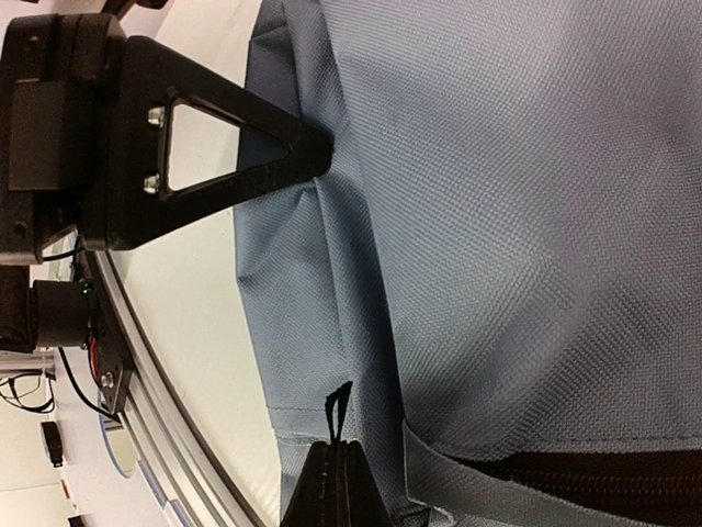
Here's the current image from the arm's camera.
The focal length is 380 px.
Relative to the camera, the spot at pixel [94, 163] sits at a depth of 4 inches.
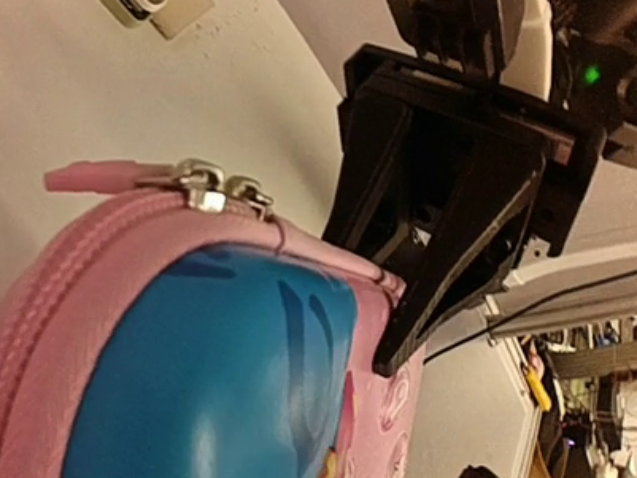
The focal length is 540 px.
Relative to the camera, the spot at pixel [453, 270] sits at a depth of 6 inches.
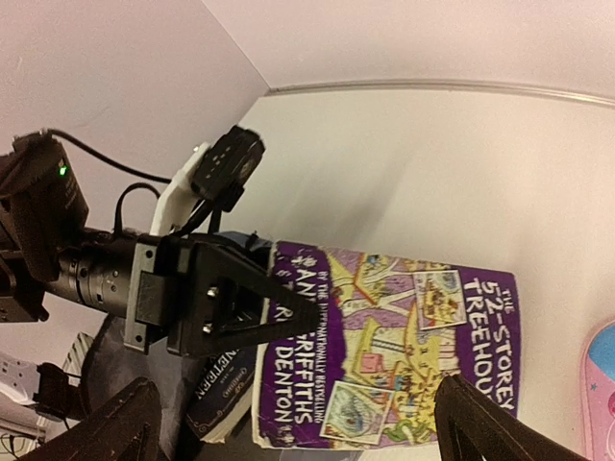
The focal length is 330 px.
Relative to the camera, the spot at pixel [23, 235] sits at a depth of 6 inches.
